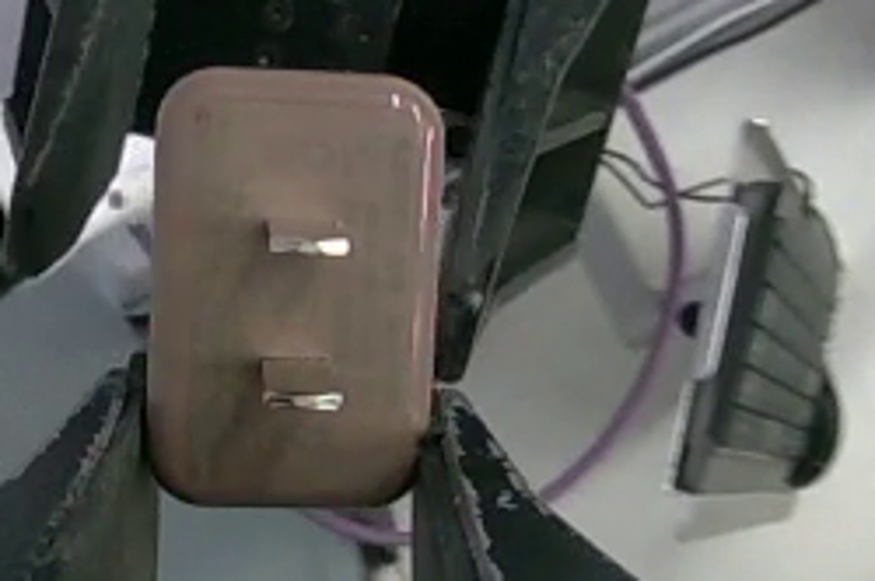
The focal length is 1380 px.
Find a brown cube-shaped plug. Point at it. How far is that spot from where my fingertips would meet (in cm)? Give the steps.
Where the fingertips would meet: at (300, 410), depth ≈ 14.9 cm
Brown cube-shaped plug: at (295, 246), depth ≈ 12.6 cm
Forward = object depth - fingertip depth = 12.6 - 14.9 = -2.3 cm
Right of the fingertips ≈ 0.0 cm
Down from the fingertips ≈ -1.8 cm
Distance = √(forward² + right² + down²) = √((-2.3)² + 0.0² + (-1.8)²) = 2.9 cm
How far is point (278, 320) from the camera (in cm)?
12.9
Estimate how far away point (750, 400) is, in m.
0.635
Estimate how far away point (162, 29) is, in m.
0.218
